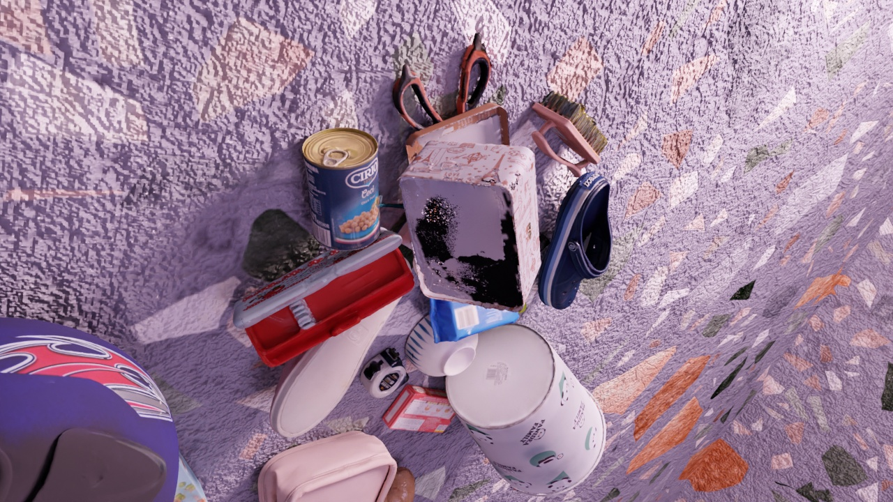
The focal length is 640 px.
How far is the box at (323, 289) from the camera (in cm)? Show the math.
Edges: (234, 325), (401, 238)
Real size across the line of sight: about 21.1 cm
Apparent size = sqrt((401 - 234)^2 + (325 - 238)^2) = 188 px
Distance from the camera = focal length * real size / apparent size = 640 * 21.1 / 188 = 71.8 cm
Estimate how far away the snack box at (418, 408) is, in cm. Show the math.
Edges: (387, 408), (454, 414)
Real size across the line of sight: about 11.4 cm
Apparent size = sqrt((454 - 387)^2 + (414 - 408)^2) = 67 px
Distance from the camera = focal length * real size / apparent size = 640 * 11.4 / 67 = 108.9 cm
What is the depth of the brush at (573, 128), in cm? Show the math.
Edges: (545, 96), (597, 163)
Real size across the line of sight: about 11.4 cm
Apparent size = sqrt((597 - 545)^2 + (163 - 96)^2) = 85 px
Distance from the camera = focal length * real size / apparent size = 640 * 11.4 / 85 = 85.8 cm
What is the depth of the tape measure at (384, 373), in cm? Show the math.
Edges: (361, 383), (399, 353)
Real size across the line of sight: about 7.1 cm
Apparent size = sqrt((399 - 361)^2 + (383 - 353)^2) = 48 px
Distance from the camera = focal length * real size / apparent size = 640 * 7.1 / 48 = 94.7 cm
